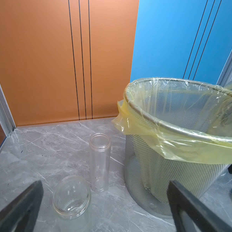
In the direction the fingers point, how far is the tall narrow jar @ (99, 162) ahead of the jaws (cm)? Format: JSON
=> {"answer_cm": 18.0}
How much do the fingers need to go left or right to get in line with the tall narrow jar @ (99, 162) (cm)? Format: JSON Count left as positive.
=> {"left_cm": 1.9}
